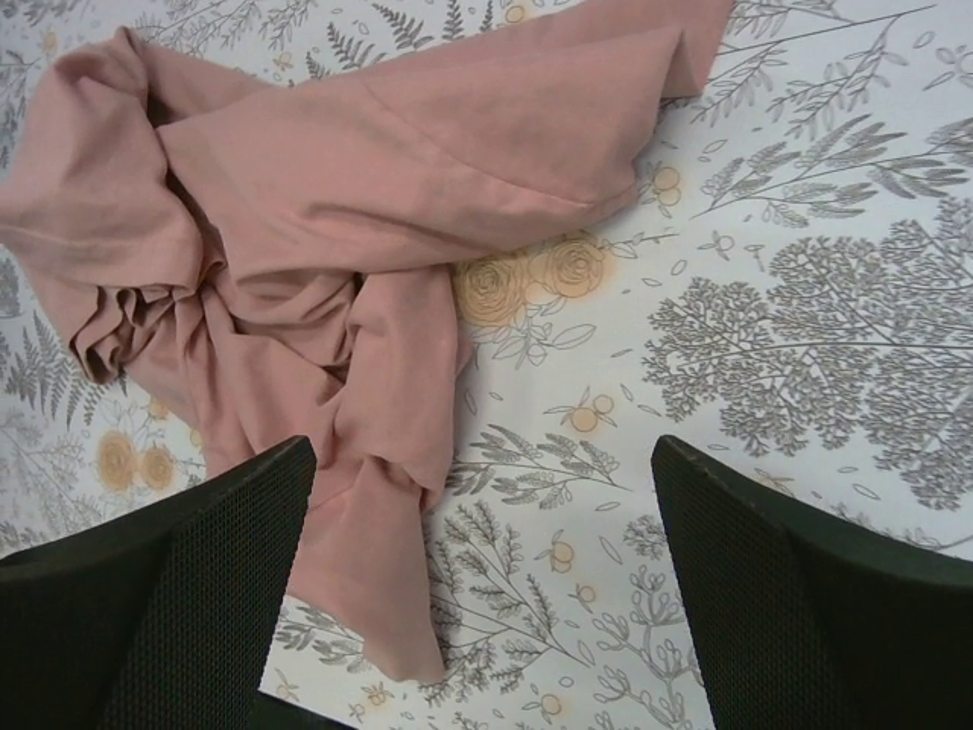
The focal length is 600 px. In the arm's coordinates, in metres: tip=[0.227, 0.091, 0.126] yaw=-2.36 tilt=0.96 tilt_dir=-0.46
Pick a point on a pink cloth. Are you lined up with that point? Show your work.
Pink cloth: pixel (193, 209)
Where the gripper would land if lowered straight down: (602, 420)
Gap right in the image: about -0.221 m
Gap up in the image: about 0.111 m
Image right, in the arm's axes = (cos(yaw), sin(yaw)) = (cos(-2.36), sin(-2.36)) = (-0.710, -0.704)
Image up, in the arm's axes = (-sin(yaw), cos(yaw)) = (0.704, -0.710)
Move = gap right * image right + gap up * image up = -0.221 * (-0.710, -0.704) + 0.111 * (0.704, -0.710) = (0.235, 0.077) m
Goal = tip + move = (0.227, 0.091) + (0.235, 0.077) = (0.462, 0.168) m
Distance to move = sqrt(0.235^2 + 0.077^2) = 0.247 m
Lined up (within 0.02 m)? 0.247 >= 0.02, so no
